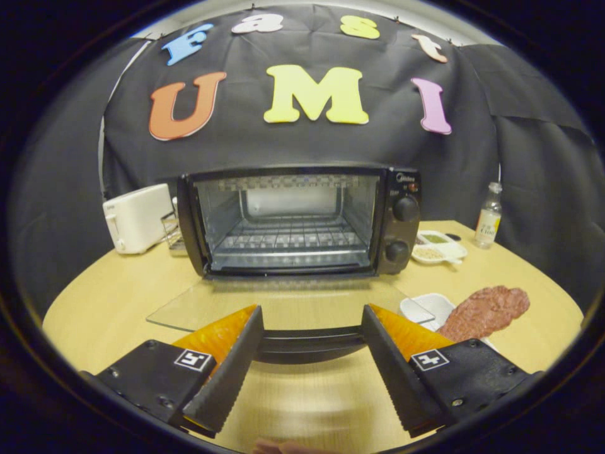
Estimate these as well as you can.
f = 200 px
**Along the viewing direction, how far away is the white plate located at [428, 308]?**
Approximately 0.189 metres.

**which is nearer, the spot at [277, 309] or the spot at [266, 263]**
The nearer one is the spot at [277, 309].

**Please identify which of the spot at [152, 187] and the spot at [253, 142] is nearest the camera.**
The nearer one is the spot at [152, 187].

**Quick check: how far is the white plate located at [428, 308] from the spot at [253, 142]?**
0.661 metres

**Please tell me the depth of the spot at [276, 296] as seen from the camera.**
0.282 metres from the camera.

